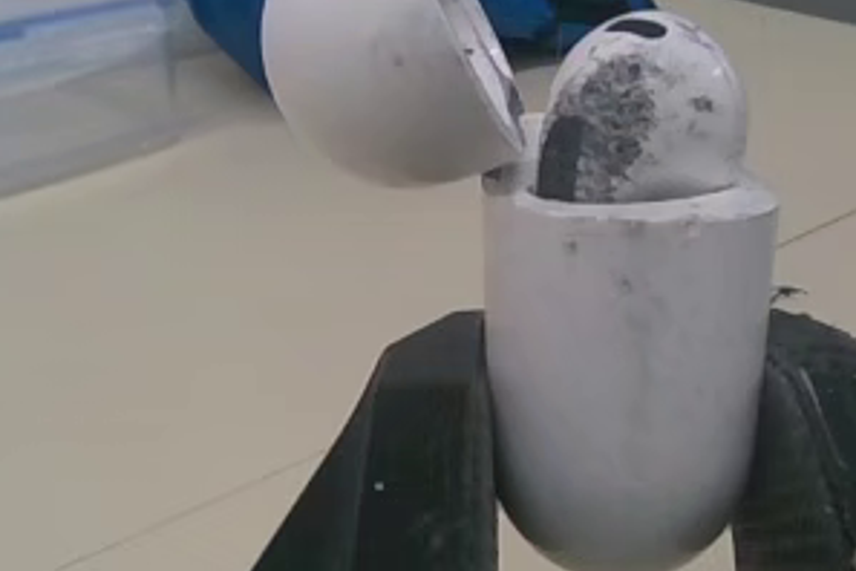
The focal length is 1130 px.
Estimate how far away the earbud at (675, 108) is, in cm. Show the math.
Real span ≈ 1.3 cm
Opposite edges: (549, 108), (745, 108)
Span in pixels = 745 - 549 = 196 px
Distance from the camera = focal length · real span / span in pixels = 1130 · 1.3 / 196 = 7.5 cm
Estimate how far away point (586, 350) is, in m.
0.074
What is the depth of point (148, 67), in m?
0.504
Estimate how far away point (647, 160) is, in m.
0.073
